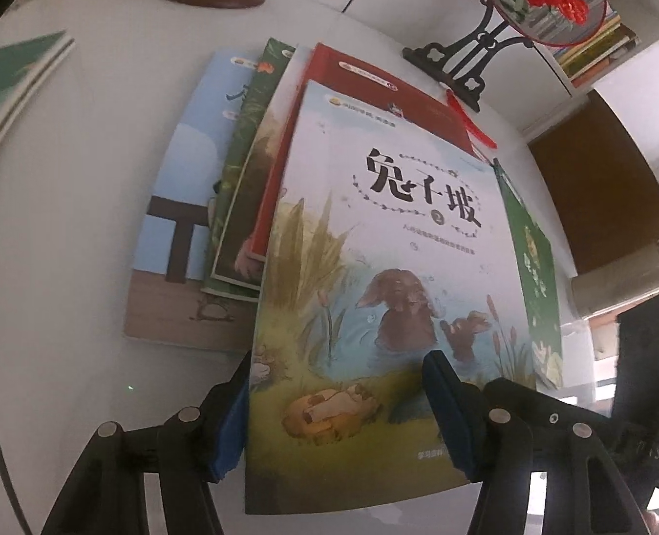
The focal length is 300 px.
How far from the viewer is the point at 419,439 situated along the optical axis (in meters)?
0.103

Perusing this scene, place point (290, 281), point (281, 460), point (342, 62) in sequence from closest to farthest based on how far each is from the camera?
point (281, 460) → point (290, 281) → point (342, 62)

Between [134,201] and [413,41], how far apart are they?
1.613 feet

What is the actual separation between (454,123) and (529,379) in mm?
230

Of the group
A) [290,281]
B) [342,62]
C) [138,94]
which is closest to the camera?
[290,281]

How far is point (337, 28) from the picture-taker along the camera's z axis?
297 millimetres

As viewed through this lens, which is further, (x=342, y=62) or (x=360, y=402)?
(x=342, y=62)

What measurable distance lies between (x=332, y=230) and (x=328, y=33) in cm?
30.1

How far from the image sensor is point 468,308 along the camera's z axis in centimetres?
14.5

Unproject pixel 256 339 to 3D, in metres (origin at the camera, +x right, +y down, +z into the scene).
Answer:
(-0.025, 0.025, 0.099)

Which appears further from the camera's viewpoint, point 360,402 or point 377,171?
point 377,171

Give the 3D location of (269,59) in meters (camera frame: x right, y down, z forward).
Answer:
(-0.047, -0.157, 0.183)

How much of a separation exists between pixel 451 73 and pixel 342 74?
0.285 meters

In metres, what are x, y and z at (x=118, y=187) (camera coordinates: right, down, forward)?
(-0.103, -0.040, 0.116)

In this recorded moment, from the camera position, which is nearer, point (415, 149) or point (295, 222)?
point (295, 222)

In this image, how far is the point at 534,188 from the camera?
0.420m

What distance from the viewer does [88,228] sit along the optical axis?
0.103 m

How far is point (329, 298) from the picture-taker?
116 mm

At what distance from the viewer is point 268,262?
0.368 feet

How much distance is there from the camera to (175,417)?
7.0 centimetres

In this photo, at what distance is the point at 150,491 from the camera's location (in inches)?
3.05

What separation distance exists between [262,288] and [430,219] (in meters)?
0.101

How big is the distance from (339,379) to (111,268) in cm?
10.6
